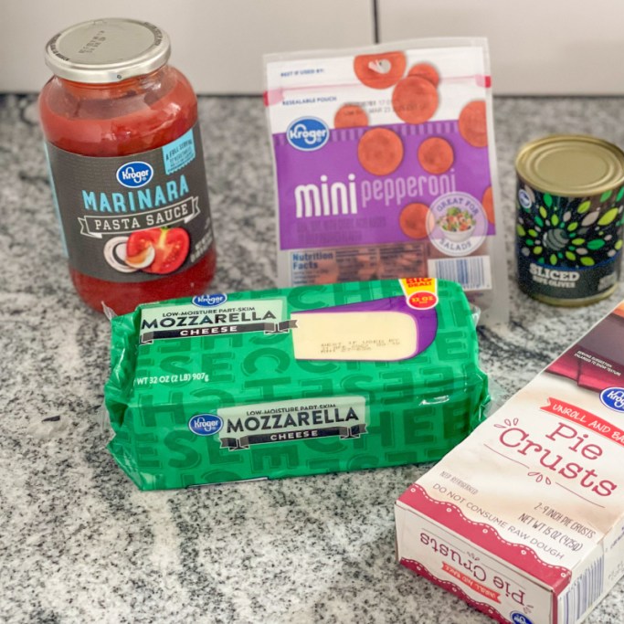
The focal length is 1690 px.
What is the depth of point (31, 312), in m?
0.967
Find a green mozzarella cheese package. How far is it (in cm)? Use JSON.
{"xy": [292, 383], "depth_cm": 83.1}
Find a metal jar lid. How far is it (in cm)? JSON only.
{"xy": [107, 50], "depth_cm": 86.5}
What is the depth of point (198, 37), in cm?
111.2
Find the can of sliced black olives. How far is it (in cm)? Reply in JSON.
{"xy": [571, 219], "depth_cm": 91.5}
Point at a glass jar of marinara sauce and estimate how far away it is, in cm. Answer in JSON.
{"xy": [126, 164], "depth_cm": 87.9}
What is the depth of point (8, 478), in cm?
86.3
